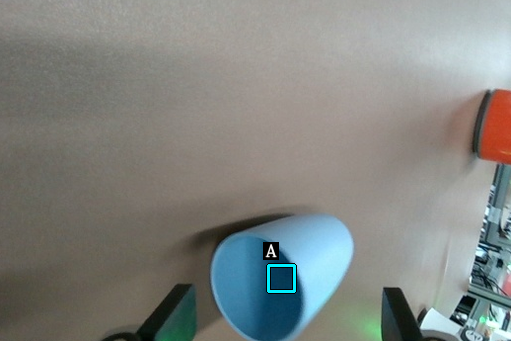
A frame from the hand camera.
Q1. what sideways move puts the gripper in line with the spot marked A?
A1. My estimate is 14 mm to the left.

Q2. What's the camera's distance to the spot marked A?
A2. Somewhere near 301 mm.

